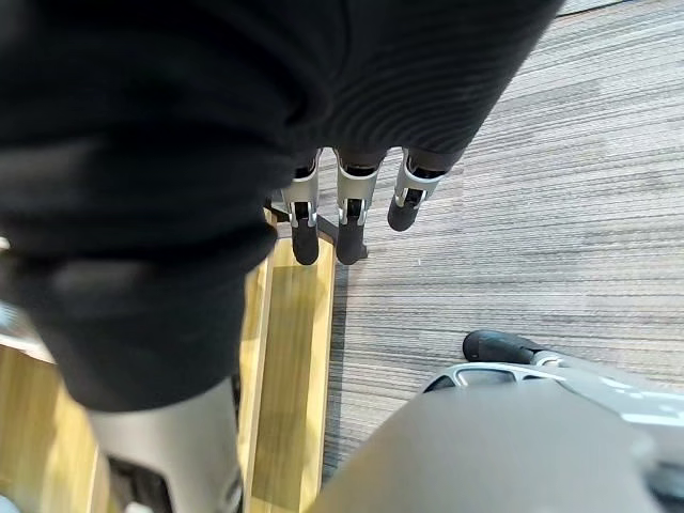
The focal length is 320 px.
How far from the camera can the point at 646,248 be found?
1.377 feet

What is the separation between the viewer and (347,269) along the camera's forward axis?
63.7 centimetres

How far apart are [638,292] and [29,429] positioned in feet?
2.35

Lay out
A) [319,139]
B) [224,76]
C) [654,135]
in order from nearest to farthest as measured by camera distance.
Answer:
[224,76] < [319,139] < [654,135]

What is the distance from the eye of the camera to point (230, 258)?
0.163 ft

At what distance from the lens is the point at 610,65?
0.47m

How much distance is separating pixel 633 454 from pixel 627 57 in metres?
0.63

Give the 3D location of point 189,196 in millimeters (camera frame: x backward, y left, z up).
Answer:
(-42, 19, 9)

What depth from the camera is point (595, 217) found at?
1.486ft

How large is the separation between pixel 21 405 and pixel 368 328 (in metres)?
0.47

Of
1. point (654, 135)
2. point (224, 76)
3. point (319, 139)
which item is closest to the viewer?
point (224, 76)

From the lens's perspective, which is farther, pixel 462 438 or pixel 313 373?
pixel 313 373

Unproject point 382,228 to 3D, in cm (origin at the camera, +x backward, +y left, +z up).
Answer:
(-61.4, -9.5, 7.6)

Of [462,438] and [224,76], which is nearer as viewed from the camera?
[224,76]

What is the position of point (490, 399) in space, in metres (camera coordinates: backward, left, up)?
(-0.131, -0.064, -0.054)

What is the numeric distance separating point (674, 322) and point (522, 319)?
16.9cm

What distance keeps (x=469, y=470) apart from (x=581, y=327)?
1.549 ft

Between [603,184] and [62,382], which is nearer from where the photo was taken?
[62,382]

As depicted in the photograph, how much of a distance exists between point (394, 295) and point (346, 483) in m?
0.52

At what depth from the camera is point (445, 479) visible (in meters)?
0.07

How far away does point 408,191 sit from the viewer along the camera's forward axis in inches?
5.10

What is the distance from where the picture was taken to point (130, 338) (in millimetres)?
46

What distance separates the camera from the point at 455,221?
0.55m
